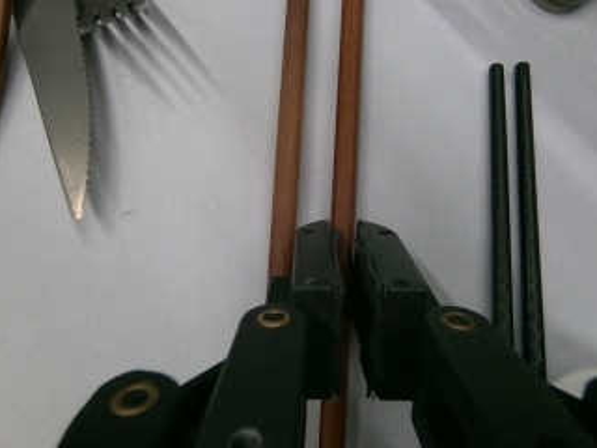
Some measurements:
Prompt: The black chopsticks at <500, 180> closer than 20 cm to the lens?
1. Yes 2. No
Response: 1

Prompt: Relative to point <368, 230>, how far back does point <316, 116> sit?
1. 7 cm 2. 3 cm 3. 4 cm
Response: 2

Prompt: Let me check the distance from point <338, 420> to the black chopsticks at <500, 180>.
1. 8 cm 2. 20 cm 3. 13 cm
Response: 1

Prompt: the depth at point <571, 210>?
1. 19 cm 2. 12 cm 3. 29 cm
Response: 2

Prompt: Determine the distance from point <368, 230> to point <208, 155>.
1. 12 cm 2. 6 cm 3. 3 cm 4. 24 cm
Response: 2

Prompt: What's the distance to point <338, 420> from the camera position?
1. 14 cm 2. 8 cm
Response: 2

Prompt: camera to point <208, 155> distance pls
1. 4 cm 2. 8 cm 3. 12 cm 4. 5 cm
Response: 3

